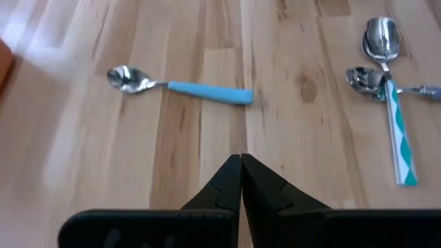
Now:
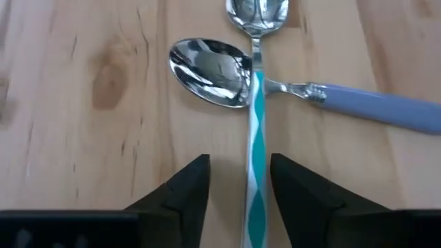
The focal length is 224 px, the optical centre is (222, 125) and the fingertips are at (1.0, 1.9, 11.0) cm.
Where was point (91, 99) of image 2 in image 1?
[301, 98]
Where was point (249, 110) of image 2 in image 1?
[388, 102]
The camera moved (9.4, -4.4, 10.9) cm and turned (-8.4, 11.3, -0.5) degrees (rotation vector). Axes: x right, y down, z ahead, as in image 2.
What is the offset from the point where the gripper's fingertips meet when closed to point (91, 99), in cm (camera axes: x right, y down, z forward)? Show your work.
In image 1: (301, 98)
Lens distortion: small
Corrected for the turn = (301, 98) rotated by (8.4, -11.3, 0.5) degrees = (256, 66)
Parallax in x = 256 - 91 = 165 px
Pixels from centre = 256 - 222 = 34 px
Depth = (focal length * move right - pixels from centre * move ahead) / parallax = (224 * 9.4 - 34 * 10.9) / 165 = (2105.6 - 370.6) / 165 = 1735 / 165 = 10.5 cm
Right of the camera = (x - centre x) * depth / focal length = (91 - 222) * 10.5 / 224 = -6.1 cm
Down from the camera = (y - centre y) * depth / focal length = (99 - 125) * 10.5 / 224 = -1.2 cm
Offset = (right, down, depth) - fingertips = (-6.1, -1.2, 10.5) - (1.0, 1.9, 11.0) = (-7.1, -3.1, -0.5) cm
Between the fingers? no
